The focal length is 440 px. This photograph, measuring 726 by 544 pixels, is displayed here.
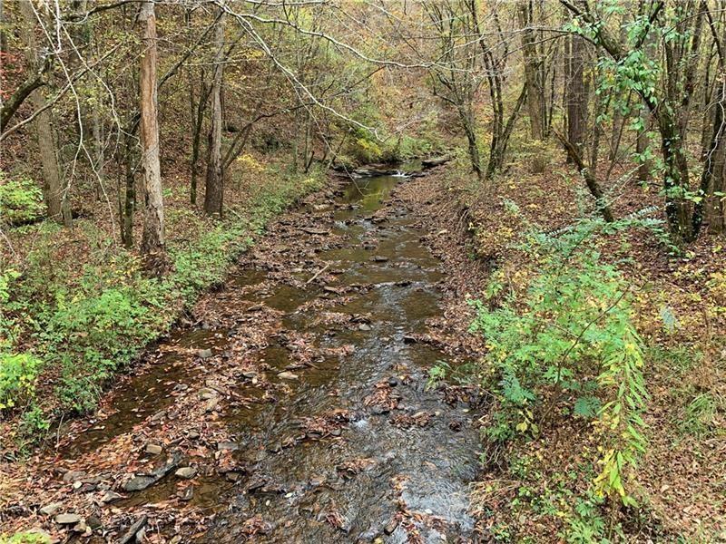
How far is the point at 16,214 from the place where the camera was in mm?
7719

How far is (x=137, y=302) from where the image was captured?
7.95 m

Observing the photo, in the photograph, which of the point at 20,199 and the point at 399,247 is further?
the point at 399,247

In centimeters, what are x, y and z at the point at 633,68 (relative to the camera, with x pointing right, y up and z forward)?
(395, 297, 647)

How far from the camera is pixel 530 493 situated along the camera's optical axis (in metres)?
4.46

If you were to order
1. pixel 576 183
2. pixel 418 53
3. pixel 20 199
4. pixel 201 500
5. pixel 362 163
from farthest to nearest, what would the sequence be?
pixel 362 163, pixel 418 53, pixel 576 183, pixel 20 199, pixel 201 500

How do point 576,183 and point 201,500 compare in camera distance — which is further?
point 576,183

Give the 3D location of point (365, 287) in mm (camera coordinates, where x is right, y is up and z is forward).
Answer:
(57, -398, 11125)

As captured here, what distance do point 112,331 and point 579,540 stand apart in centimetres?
693

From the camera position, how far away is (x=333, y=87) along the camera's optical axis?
19469 millimetres

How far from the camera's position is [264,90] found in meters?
15.4

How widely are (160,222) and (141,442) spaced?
5.04 m

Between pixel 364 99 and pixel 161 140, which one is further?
pixel 364 99

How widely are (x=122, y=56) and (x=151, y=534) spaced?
29.9 feet

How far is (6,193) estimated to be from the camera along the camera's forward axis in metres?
6.88

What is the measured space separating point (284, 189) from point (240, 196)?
8.12ft

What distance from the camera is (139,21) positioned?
374 inches

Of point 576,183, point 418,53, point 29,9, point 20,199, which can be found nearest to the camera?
point 20,199

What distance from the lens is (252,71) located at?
20.2 metres

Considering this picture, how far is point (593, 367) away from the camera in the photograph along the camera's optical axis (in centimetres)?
545

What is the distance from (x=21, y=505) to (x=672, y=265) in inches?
371

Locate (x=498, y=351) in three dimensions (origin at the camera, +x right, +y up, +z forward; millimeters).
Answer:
(1735, -1016, 5680)

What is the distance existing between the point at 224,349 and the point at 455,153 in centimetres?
1758
